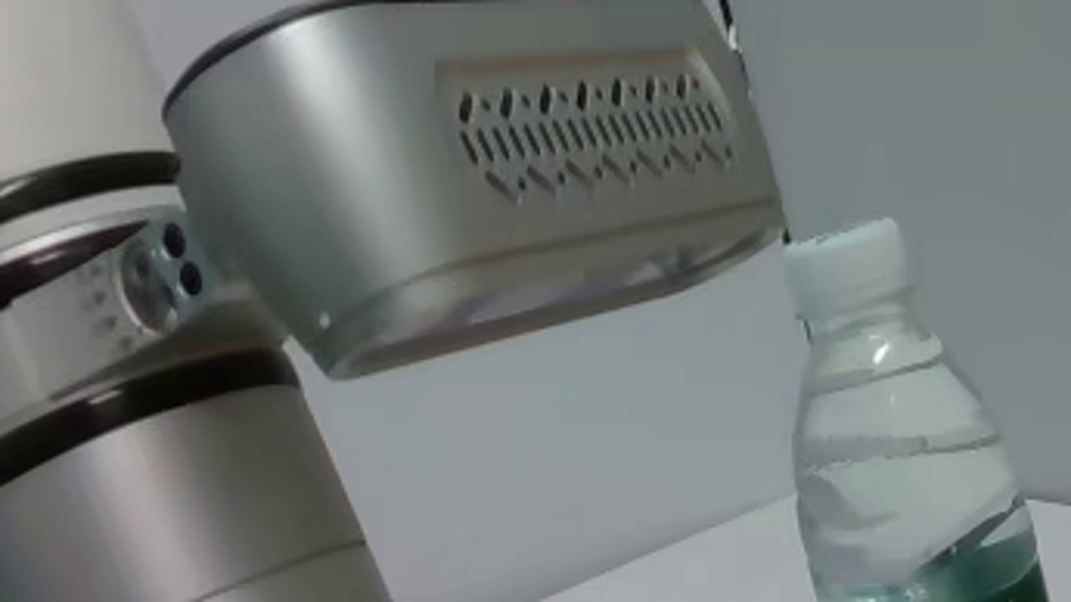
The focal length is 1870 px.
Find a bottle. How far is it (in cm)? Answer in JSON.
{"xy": [911, 507], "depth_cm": 47.4}
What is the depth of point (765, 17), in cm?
91.7
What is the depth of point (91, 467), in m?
0.288
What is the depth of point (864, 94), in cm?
86.3
